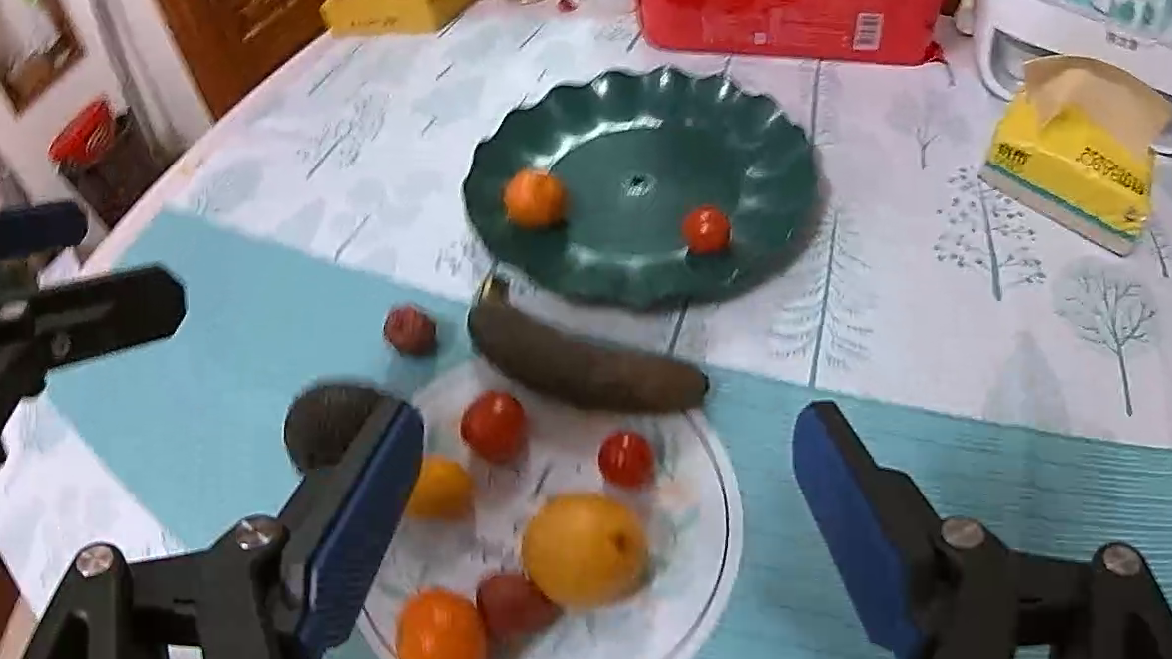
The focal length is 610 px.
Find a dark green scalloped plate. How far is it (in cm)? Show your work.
Position in the image: (640, 151)
Opposite edges: (465, 208), (815, 167)
Size in the image = sqrt((815 - 465)^2 + (208 - 167)^2) = 352 px
Physical size ≈ 23.6 cm
Depth = focal length * physical size / size in the image = 610 * 23.6 / 352 = 40.9 cm
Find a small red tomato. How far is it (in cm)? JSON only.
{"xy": [496, 421], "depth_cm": 28.8}
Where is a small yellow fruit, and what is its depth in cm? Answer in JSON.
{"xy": [585, 546], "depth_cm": 22.0}
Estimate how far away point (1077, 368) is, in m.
0.28
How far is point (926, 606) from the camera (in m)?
0.06
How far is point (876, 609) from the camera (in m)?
0.07
